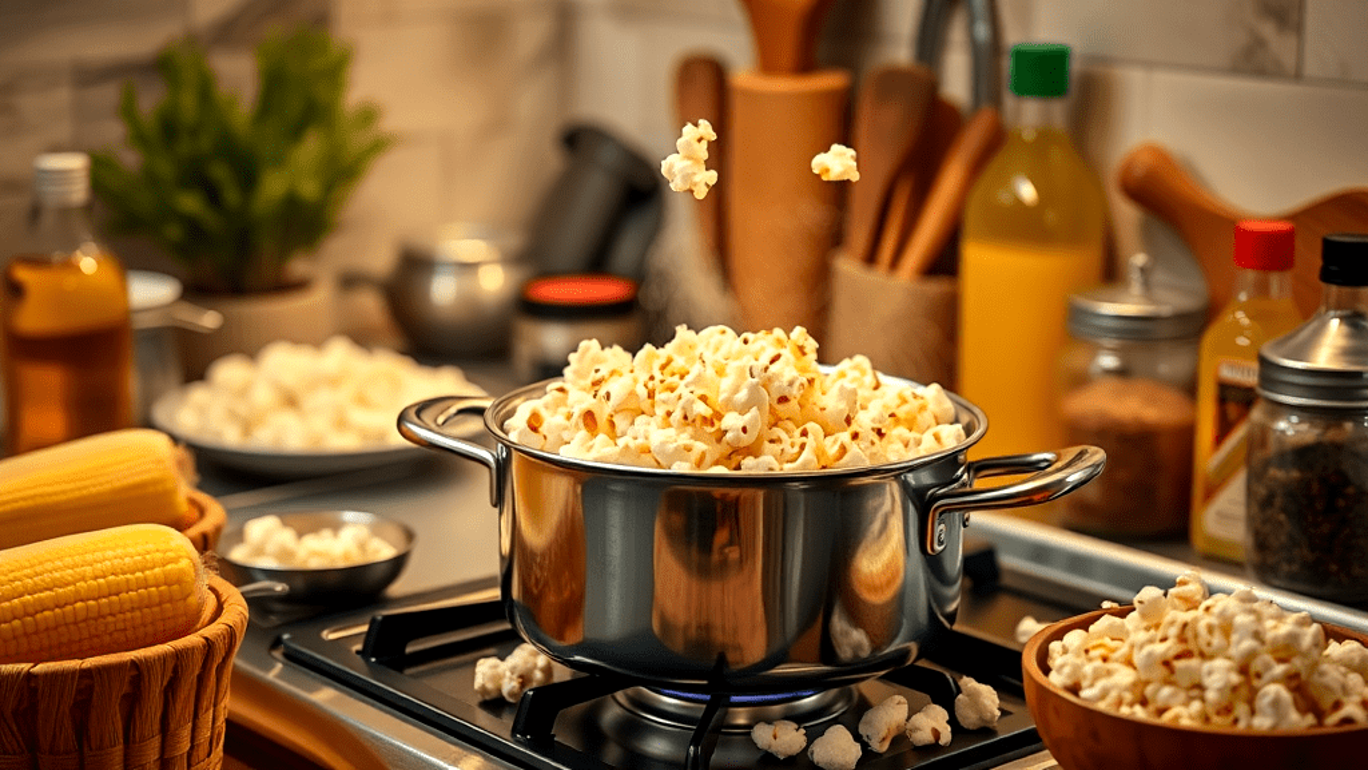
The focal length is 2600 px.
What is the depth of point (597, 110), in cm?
194.5
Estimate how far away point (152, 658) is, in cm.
108.5
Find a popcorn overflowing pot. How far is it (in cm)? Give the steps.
Pixel: (732, 508)
Edge pixels: (398, 427), (1093, 476)
Apparent size = √((1093 − 398)² + (476 − 427)²) = 697 px
True size ≈ 29.7 cm
Depth = focal length × true size / apparent size = 2600 × 29.7 / 697 = 110.8 cm
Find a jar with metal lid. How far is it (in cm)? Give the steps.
Pixel: (1133, 404)
Edge pixels: (1130, 536), (1138, 254)
Apparent size = √((1138 − 1130)² + (536 − 254)²) = 282 px
True size ≈ 15.3 cm
Depth = focal length × true size / apparent size = 2600 × 15.3 / 282 = 141.1 cm
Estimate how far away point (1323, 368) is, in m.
1.25
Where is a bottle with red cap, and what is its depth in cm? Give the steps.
Pixel: (1237, 382)
Edge pixels: (1207, 555), (1267, 221)
Apparent size = √((1267 − 1207)² + (555 − 221)²) = 339 px
True size ≈ 17.7 cm
Depth = focal length × true size / apparent size = 2600 × 17.7 / 339 = 135.8 cm
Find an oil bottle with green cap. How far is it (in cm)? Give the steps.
Pixel: (1026, 257)
Edge pixels: (1006, 453), (1046, 47)
Apparent size = √((1046 − 1006)² + (453 − 47)²) = 408 px
True size ≈ 23.1 cm
Depth = focal length × true size / apparent size = 2600 × 23.1 / 408 = 147.2 cm
